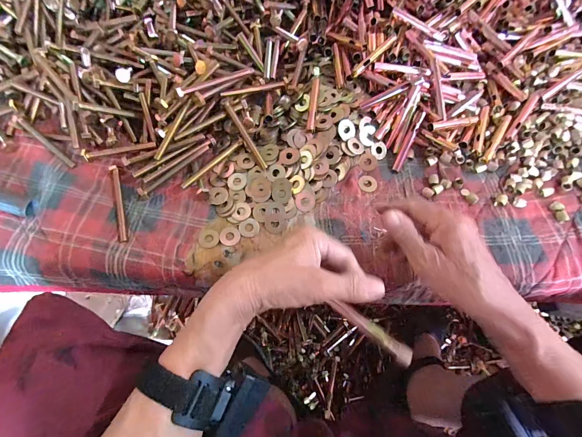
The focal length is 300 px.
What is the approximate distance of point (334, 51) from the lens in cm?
44.1

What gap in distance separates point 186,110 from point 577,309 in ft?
2.028

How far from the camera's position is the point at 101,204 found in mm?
378

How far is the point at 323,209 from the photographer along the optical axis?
1.250 feet

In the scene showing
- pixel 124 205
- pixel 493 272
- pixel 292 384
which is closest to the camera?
pixel 493 272

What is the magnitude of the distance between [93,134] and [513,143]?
559 millimetres

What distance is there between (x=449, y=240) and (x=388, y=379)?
44.6 centimetres

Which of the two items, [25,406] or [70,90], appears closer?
[25,406]

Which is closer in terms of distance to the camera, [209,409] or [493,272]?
[209,409]

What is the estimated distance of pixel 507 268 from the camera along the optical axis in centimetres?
35.0

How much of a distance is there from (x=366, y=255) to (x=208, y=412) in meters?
0.225

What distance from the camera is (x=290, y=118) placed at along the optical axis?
42.1 centimetres

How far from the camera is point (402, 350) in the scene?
269 millimetres

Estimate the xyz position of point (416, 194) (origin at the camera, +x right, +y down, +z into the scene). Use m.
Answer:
(0.160, -0.031, 0.386)

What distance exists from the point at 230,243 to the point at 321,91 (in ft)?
0.787

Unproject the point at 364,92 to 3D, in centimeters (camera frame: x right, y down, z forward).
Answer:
(10.3, -17.6, 42.5)

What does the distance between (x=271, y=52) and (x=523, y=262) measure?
0.442m

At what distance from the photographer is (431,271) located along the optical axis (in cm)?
26.0

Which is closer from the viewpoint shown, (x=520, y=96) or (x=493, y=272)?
(x=493, y=272)

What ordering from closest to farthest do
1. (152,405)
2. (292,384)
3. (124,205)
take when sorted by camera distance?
(152,405) → (124,205) → (292,384)

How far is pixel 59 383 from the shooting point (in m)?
0.235

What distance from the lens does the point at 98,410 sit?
239 millimetres

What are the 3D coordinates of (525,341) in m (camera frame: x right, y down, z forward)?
(0.178, 0.094, 0.230)
